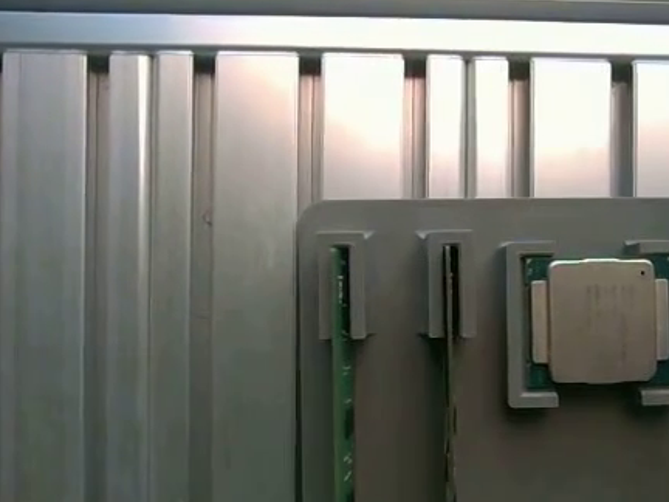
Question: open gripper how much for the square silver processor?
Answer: Roughly 3.8 cm

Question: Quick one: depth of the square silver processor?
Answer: Roughly 21.1 cm

